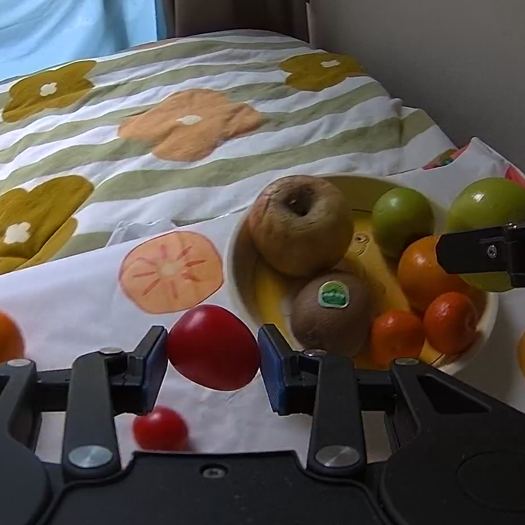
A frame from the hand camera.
**Question:** Please compare the small red tomato and the smaller green fruit at (402, 215) and say which is nearer to the camera.
**Answer:** small red tomato

**Question:** For my lab report, what is the width of the red fruit at (214, 348) in inches?
**Answer:** 1.3

**Question:** Give the 3D distance separating the striped quilt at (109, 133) and the small red tomato at (161, 428). Report lengths in inches.
**Answer:** 29.0

**Question:** From the brown kiwi at (331, 316), how far is the smaller green fruit at (402, 215) in inches?
**Answer:** 4.2

**Question:** Could you estimate how far the printed cloth is from the camera in inches?
**Answer:** 9.3

**Question:** When you look at this photo, can you tell me which of the two, the wrinkled brown apple or the red fruit at (214, 348), is positioned farther away from the camera that took it?
**Answer:** wrinkled brown apple

